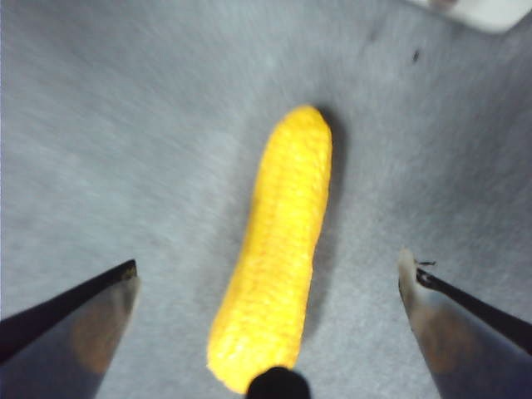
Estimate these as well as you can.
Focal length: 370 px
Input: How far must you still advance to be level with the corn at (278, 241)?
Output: 1.2 inches more.
